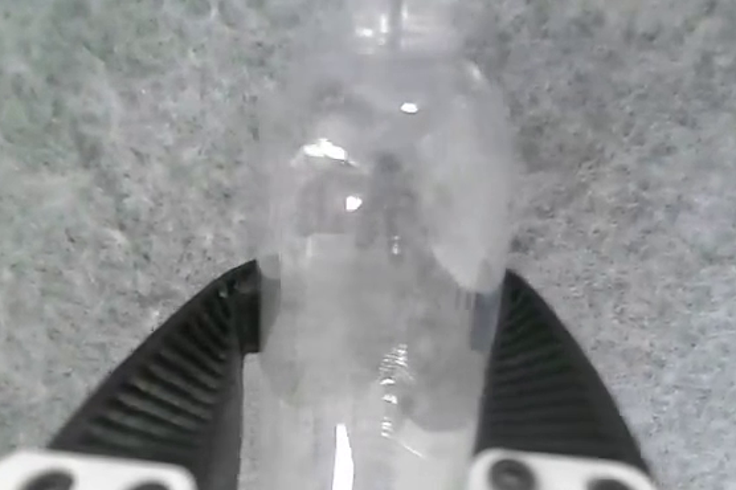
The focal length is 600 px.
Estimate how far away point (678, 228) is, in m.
0.141
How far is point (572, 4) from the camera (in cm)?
12.1
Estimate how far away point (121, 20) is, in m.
0.120
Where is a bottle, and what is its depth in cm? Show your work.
Location: (387, 156)
Opposite edges: (264, 220), (509, 225)
Size in pixels = √((509 − 264)² + (225 − 220)²) = 245 px
True size ≈ 5.4 cm
Distance = focal length × true size ÷ size in pixels = 600 × 5.4 ÷ 245 = 13.2 cm
